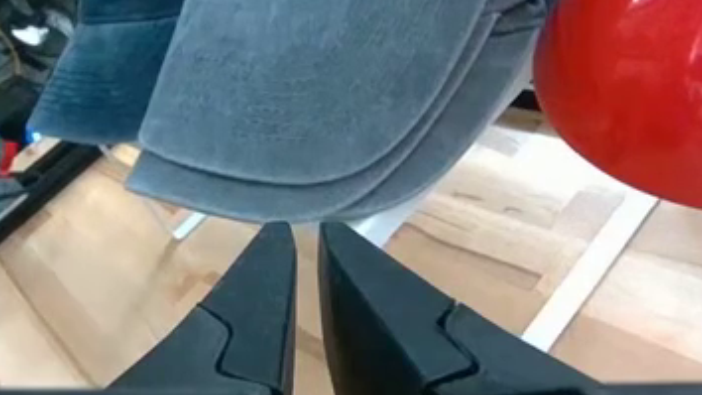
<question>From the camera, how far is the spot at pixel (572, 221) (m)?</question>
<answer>0.416</answer>
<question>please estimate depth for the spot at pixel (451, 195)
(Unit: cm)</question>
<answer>47.4</answer>
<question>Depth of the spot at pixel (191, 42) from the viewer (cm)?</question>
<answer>25.4</answer>
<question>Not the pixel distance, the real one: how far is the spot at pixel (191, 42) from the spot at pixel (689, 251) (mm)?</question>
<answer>285</answer>
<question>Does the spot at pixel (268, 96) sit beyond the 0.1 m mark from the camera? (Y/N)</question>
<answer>Y</answer>
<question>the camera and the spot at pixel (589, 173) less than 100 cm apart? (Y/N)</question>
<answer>Y</answer>
